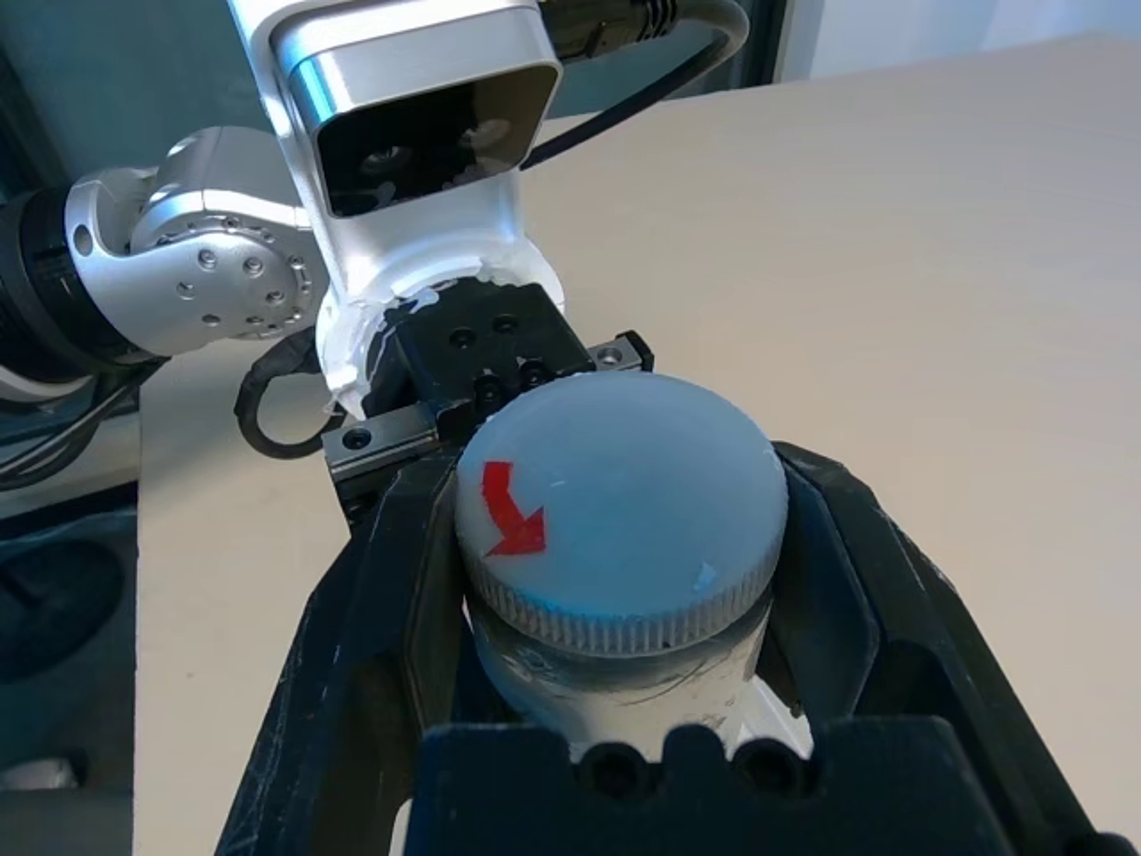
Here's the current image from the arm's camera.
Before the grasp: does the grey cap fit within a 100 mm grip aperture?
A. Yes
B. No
A
